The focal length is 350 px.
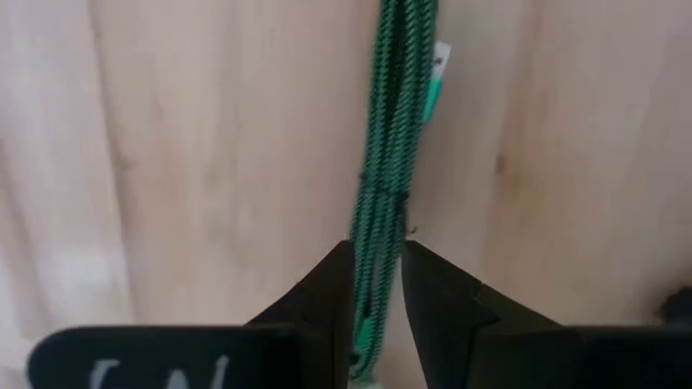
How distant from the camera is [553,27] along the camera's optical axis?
0.132m

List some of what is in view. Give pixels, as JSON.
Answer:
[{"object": "bundled green braided cable", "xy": [391, 162]}]

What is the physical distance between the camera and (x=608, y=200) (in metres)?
0.143

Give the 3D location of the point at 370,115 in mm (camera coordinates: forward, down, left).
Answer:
(147, -34, -9)

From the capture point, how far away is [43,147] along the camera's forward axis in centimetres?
19.2

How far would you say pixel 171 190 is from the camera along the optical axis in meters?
0.182

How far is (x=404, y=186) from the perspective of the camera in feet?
0.489

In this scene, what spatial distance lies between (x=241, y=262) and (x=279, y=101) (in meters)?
0.086

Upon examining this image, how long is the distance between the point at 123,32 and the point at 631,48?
218mm

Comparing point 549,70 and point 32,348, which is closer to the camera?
point 549,70

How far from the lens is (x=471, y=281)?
0.076m

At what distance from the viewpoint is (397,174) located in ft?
0.482

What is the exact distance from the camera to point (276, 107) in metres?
0.161

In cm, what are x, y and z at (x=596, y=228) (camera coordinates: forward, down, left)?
(14.7, 1.3, -10.5)

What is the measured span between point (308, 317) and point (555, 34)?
139 millimetres

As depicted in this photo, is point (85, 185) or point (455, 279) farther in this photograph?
point (85, 185)

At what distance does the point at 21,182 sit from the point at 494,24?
26.2 centimetres
